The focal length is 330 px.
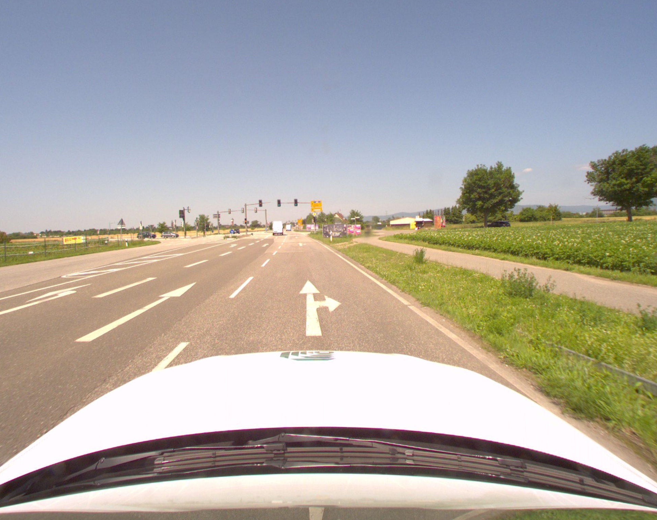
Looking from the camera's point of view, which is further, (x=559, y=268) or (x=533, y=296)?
(x=559, y=268)

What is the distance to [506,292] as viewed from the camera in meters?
7.22

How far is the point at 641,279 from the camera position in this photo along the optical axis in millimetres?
9416

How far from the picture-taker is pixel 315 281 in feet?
30.4

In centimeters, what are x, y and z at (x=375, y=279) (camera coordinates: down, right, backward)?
(51, 128, -970)

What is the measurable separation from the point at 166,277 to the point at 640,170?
70.1 m

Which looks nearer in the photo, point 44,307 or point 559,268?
point 44,307

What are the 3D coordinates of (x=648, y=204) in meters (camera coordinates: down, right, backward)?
(-9.44, 52.85, -58.83)

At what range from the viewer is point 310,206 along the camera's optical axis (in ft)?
204

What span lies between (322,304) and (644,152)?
70.1 meters

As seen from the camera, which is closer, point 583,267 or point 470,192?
point 583,267

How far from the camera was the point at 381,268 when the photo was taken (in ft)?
36.4

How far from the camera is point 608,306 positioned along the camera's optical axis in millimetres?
6445

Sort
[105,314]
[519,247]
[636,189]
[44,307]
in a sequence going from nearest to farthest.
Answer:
[105,314]
[44,307]
[519,247]
[636,189]

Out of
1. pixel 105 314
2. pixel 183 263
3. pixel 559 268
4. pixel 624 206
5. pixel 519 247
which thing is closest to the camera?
pixel 105 314

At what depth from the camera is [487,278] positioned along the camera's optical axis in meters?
8.92

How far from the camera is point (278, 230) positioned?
60.4 meters

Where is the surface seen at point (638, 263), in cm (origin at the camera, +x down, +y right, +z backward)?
(4, 969, -1132)

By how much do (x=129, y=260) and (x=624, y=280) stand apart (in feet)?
65.8

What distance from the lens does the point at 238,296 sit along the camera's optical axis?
7.45 metres

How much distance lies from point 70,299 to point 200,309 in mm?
3440

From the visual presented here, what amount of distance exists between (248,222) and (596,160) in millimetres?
63460

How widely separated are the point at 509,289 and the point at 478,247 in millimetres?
14463
